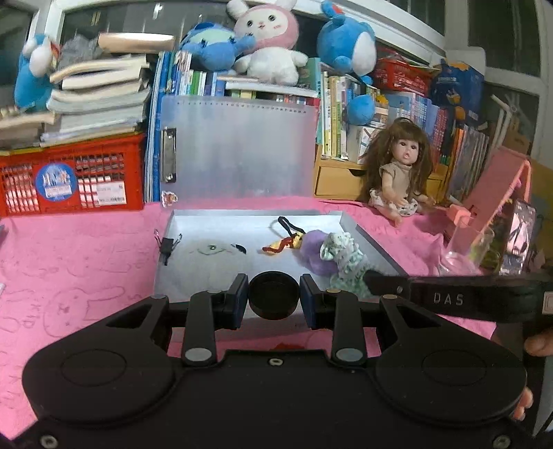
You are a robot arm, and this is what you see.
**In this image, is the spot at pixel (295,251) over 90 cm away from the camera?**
no

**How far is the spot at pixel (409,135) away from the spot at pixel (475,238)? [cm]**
30.1 cm

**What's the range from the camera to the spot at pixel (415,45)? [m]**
0.690 m

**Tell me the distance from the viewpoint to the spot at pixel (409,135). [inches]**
20.7 in

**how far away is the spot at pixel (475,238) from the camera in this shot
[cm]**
33.1 cm

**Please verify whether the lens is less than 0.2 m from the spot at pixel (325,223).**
no

